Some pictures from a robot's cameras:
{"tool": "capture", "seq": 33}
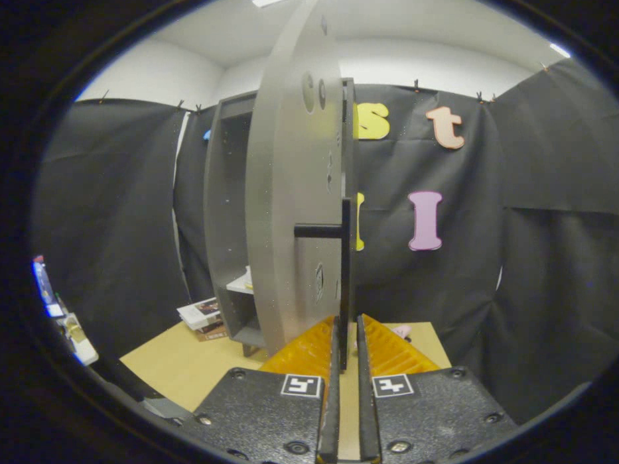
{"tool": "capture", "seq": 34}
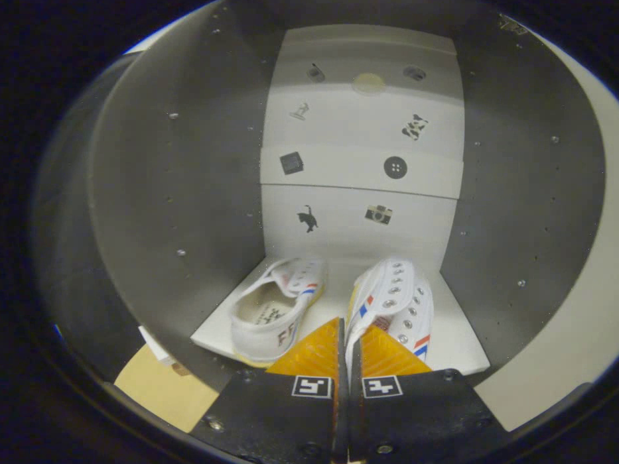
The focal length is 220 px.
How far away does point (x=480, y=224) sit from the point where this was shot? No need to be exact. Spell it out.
twenty-two centimetres
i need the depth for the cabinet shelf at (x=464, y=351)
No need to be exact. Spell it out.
sixteen centimetres
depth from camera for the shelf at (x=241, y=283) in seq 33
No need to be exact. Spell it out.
sixty-two centimetres
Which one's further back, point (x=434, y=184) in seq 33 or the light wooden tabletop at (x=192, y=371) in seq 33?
point (x=434, y=184) in seq 33
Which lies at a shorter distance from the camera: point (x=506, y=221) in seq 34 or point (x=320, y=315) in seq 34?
point (x=506, y=221) in seq 34
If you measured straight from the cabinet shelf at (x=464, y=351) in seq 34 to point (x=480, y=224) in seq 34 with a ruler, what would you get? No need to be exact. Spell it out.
nineteen centimetres
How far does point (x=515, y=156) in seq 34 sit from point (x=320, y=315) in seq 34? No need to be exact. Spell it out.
thirty-two centimetres
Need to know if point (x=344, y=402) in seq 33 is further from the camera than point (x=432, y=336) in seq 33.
no
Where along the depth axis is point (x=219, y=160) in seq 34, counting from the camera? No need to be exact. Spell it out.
twenty-five centimetres
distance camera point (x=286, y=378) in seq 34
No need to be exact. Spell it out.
seven centimetres
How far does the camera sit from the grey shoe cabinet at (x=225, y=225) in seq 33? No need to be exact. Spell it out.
sixty-one centimetres
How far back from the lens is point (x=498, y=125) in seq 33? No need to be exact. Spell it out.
sixty centimetres
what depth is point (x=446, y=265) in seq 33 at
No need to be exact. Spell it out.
seventy-nine centimetres
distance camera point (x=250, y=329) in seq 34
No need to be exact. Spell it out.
sixteen centimetres
